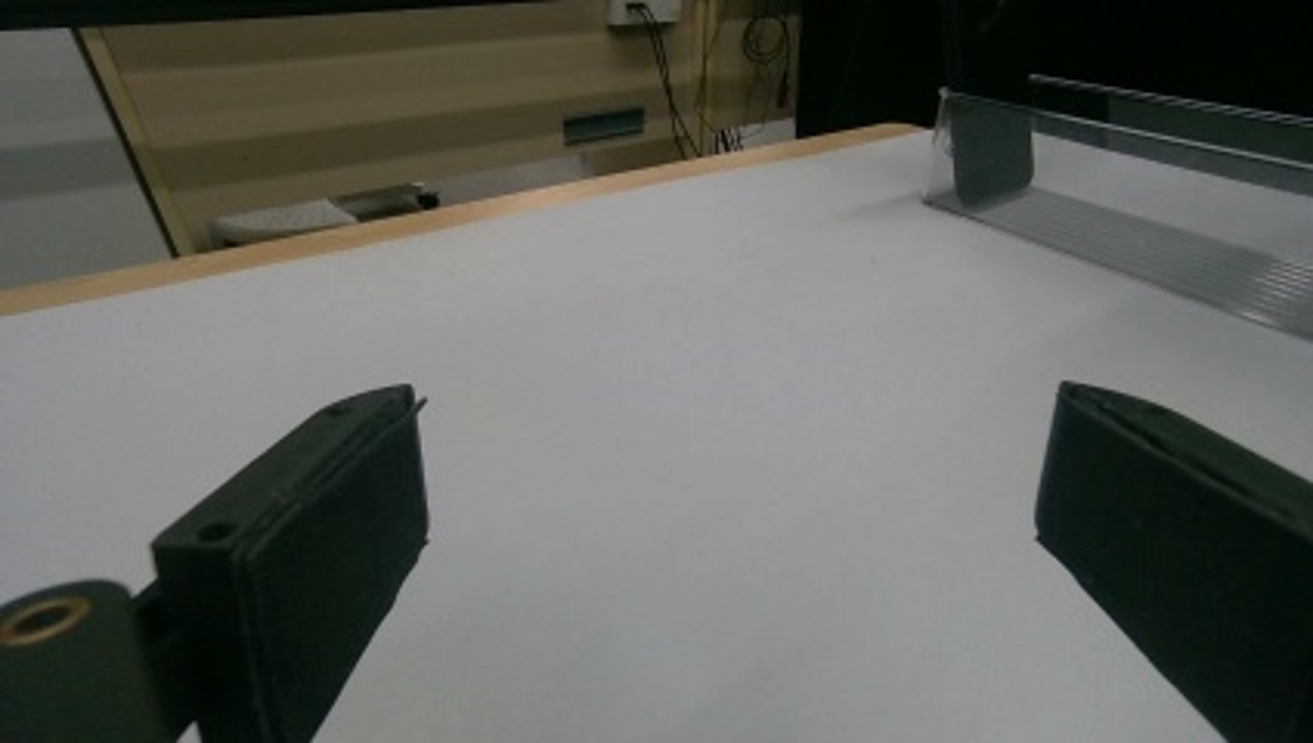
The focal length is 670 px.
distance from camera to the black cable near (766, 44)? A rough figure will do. Around 167 centimeters.
